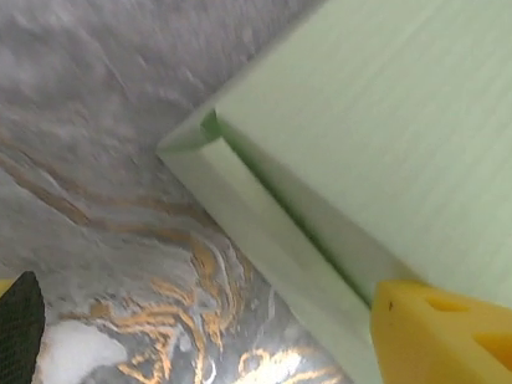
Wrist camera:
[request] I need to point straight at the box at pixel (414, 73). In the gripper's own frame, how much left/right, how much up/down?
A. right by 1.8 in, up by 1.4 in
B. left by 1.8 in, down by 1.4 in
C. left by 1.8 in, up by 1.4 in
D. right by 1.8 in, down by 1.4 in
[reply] A
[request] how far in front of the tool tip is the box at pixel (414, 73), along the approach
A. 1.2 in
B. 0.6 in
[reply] A
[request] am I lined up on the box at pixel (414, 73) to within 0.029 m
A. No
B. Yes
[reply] A
